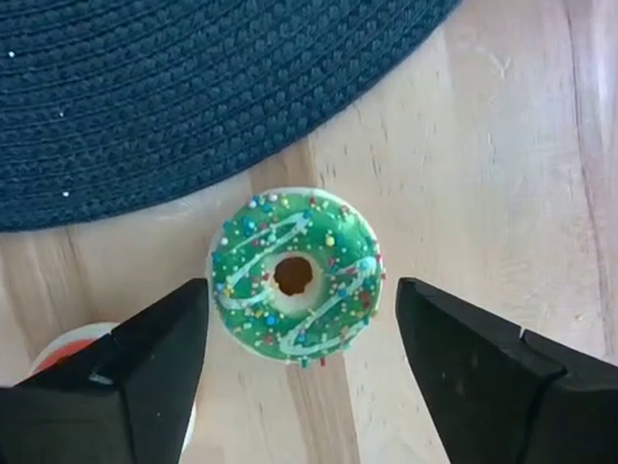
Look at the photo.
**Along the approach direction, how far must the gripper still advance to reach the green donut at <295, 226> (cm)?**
0.6 cm

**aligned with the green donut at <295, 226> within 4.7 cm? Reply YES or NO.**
YES

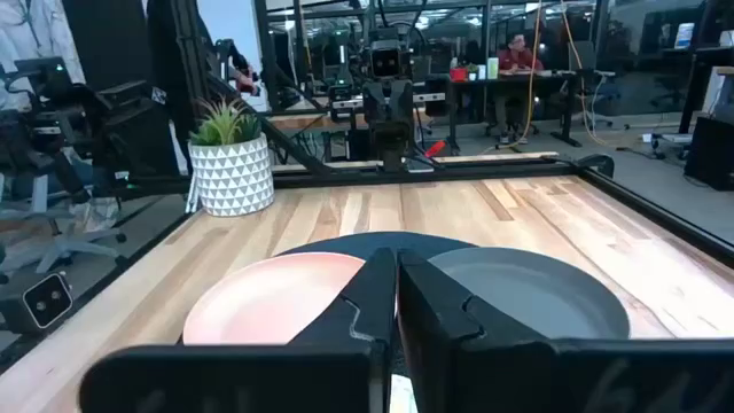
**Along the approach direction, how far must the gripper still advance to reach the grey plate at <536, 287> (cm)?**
24.2 cm

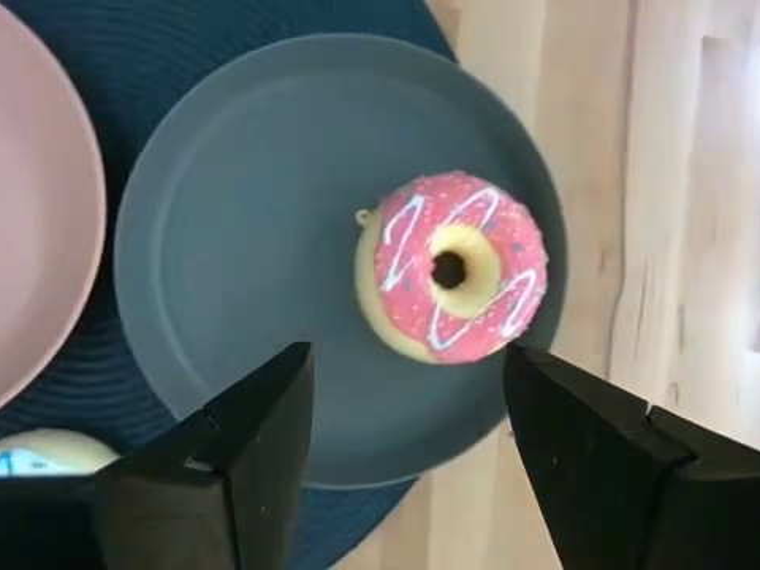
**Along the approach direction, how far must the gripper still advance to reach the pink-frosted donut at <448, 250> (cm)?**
11.9 cm

